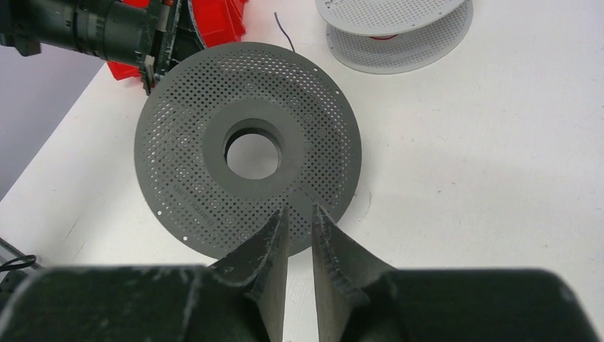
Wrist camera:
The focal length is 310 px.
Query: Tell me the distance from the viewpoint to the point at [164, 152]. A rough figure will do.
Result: 10 inches
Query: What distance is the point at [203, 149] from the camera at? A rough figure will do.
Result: 10 inches
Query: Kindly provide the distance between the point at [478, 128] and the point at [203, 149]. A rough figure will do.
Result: 11 inches
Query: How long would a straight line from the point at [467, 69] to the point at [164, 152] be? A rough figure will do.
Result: 14 inches
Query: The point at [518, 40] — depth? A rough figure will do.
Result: 14 inches
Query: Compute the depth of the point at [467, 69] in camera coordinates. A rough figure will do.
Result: 14 inches
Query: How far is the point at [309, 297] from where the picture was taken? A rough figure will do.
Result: 12 inches
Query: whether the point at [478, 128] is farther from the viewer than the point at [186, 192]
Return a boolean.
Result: True
